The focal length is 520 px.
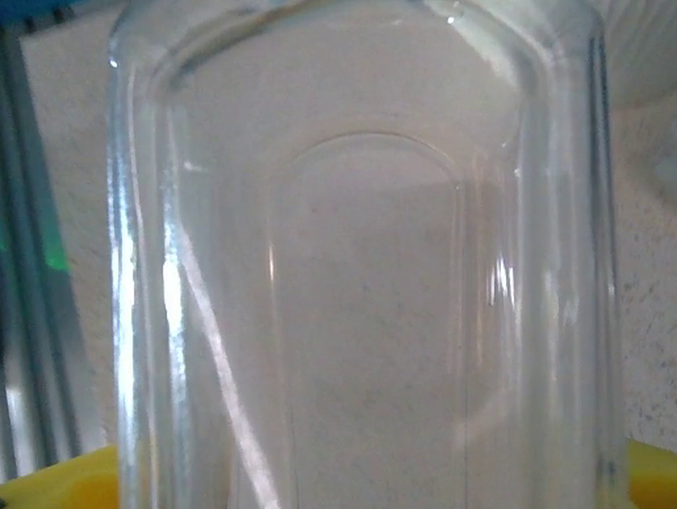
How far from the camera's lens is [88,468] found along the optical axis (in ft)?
0.243

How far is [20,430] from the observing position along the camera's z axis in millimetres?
342

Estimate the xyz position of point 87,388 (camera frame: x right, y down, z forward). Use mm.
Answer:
(-166, 89, 349)

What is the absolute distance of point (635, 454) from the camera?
0.072m

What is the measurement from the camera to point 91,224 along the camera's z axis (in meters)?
0.407

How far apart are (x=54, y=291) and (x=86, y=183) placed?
9.1 cm

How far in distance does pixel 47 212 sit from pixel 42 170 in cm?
4.3

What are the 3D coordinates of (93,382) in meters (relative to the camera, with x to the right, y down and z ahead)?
(-0.162, 0.085, 0.351)

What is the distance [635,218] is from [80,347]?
1.311ft

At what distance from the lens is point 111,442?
0.331 meters

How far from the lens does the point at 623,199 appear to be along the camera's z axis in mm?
362

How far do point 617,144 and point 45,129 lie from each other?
47.3cm

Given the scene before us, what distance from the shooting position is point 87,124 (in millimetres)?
452

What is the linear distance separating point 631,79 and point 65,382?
1.496ft

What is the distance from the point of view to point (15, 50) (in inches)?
20.56

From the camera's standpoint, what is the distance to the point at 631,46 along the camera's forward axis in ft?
1.106

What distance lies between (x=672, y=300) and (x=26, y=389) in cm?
43.5

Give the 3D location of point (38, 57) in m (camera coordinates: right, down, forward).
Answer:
(-0.281, -0.185, 0.497)
